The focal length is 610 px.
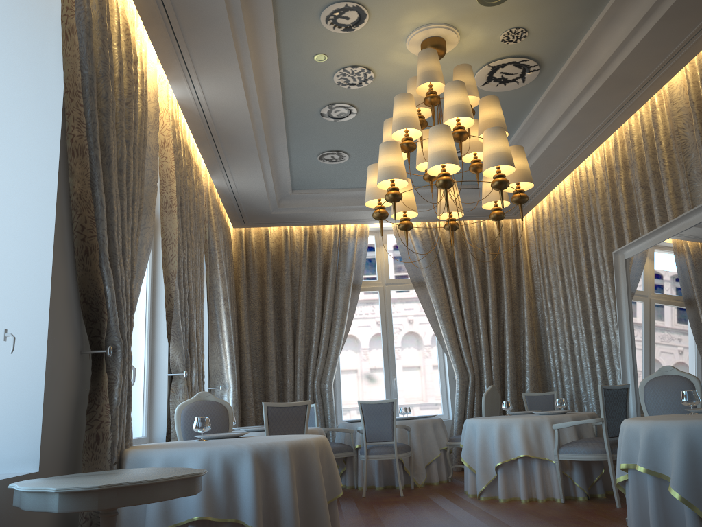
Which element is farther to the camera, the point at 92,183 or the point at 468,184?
the point at 468,184

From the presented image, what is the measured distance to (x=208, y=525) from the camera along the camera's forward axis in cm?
351

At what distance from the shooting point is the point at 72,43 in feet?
12.0

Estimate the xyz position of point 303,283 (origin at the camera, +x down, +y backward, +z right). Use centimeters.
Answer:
(32, -997, -78)

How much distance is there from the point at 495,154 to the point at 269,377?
5964 mm

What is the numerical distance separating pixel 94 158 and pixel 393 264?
13834 mm

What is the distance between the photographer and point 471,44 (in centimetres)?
580

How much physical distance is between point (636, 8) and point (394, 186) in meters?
2.64

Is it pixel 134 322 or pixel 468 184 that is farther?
pixel 468 184

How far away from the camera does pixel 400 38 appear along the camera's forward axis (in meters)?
5.65

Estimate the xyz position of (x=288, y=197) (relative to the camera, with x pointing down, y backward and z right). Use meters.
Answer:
(-1.02, -9.45, -0.96)

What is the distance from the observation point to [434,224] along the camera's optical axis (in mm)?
10443

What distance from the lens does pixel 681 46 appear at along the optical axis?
18.2 ft

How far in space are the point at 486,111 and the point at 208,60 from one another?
2.47m

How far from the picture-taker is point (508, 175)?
516 centimetres

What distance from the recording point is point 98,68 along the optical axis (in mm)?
4002

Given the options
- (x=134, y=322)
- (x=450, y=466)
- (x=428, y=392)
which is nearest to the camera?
(x=134, y=322)

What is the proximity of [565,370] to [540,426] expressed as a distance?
312 centimetres

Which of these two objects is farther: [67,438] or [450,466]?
[450,466]

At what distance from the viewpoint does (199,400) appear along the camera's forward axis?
535 centimetres

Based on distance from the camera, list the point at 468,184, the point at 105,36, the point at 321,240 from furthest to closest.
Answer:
the point at 321,240 > the point at 468,184 > the point at 105,36

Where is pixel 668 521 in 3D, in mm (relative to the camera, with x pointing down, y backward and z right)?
(1593, -3753, 1957)

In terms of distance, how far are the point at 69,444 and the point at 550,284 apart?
767 cm
